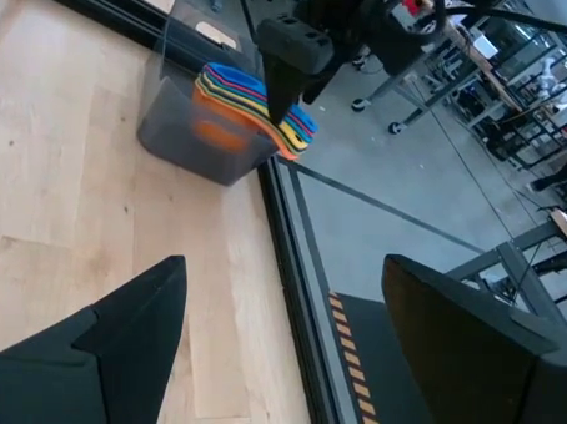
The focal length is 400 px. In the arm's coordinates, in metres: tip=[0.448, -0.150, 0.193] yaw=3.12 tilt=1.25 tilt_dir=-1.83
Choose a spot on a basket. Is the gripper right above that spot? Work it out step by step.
Basket: at (199, 137)
Spot straight below the gripper: below the picture
Gap right in the picture ≈ 0.034 m
Gap up in the picture ≈ 0.255 m
Picture right, in the arm's axes = (cos(yaw), sin(yaw)) = (cos(3.12), sin(3.12)) = (-1.000, 0.022)
Picture up, in the arm's axes = (-sin(yaw), cos(yaw)) = (-0.022, -1.000)
Move = gap right × picture right + gap up × picture up = 0.034 × (-1.000, 0.022) + 0.255 × (-0.022, -1.000) = (-0.040, -0.254) m
New position = tip + move = (0.448, -0.150) + (-0.040, -0.254) = (0.408, -0.404) m
Length of the move = √((-0.040)² + (-0.254)²) = 0.257 m
Lined up (within 0.02 m)? 0.257 ≥ 0.02, so no
